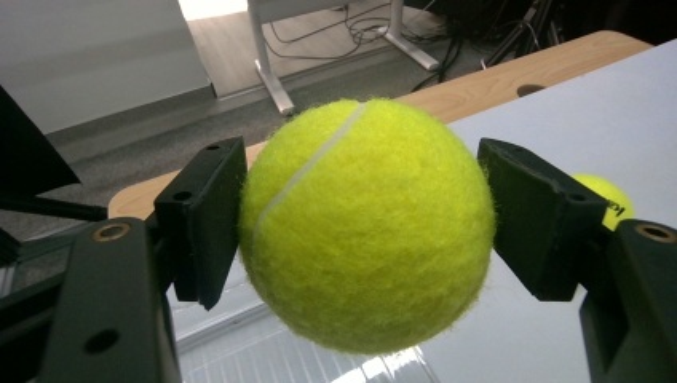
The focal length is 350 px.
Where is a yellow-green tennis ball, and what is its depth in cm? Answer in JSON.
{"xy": [368, 214], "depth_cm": 7.7}
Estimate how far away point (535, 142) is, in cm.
37.4
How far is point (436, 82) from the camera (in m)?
1.691
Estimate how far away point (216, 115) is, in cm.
160.8
